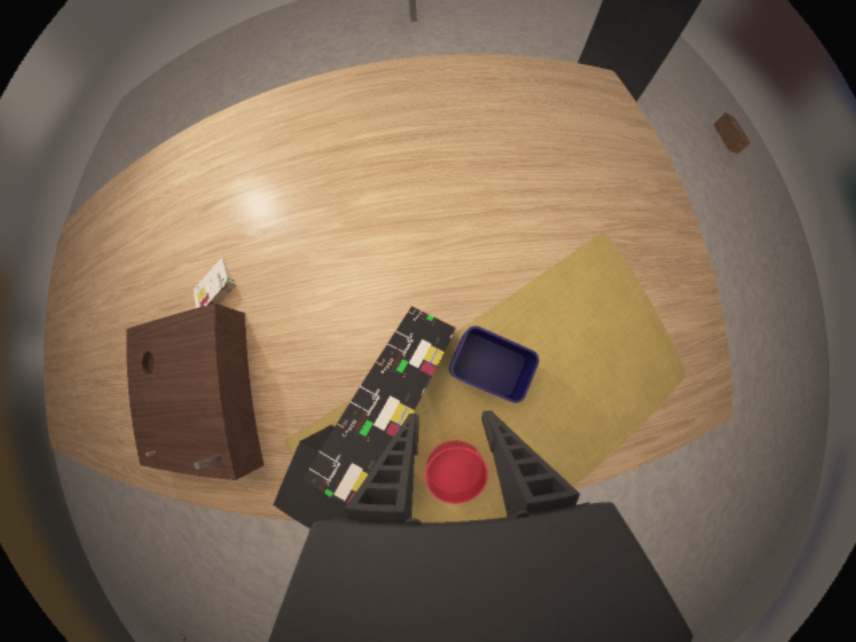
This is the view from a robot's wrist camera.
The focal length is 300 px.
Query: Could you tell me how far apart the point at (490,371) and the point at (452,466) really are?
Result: 12 cm
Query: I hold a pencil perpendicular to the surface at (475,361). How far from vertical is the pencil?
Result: 0°
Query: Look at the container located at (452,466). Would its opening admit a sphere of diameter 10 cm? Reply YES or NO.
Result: NO
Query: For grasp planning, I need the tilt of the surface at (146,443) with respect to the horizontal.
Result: 0°
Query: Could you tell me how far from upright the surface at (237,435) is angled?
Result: 0°
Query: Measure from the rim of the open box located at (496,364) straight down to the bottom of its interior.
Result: 5 cm
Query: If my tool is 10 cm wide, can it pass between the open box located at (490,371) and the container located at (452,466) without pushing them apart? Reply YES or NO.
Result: NO
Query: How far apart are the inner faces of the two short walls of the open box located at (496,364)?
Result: 8 cm
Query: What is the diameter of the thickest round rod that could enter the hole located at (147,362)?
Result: 3 cm
